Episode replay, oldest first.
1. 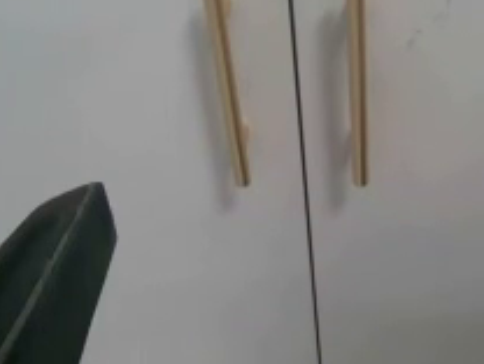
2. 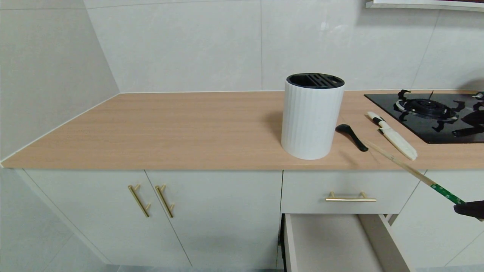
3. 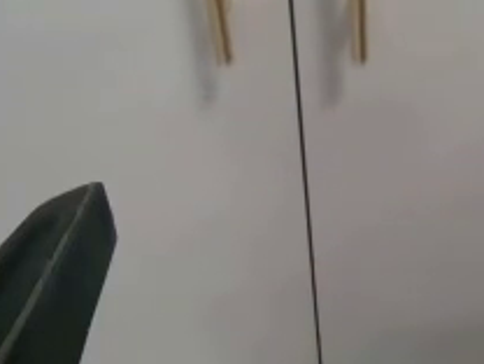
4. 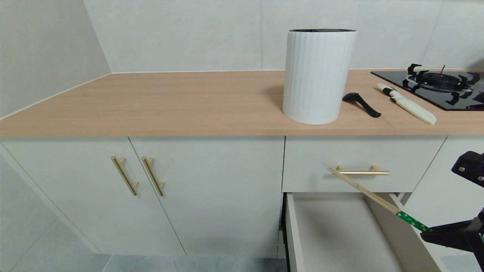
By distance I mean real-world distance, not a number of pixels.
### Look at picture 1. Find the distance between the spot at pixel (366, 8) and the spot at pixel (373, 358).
Best guess: 33.3 cm.

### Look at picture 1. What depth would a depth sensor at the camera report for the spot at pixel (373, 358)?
The depth is 65.1 cm.

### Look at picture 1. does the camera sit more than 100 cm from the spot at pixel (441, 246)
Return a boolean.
False

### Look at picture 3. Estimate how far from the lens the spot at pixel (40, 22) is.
About 47.2 cm from the camera.

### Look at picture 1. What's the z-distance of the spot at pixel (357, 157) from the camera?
That's 48.1 cm.

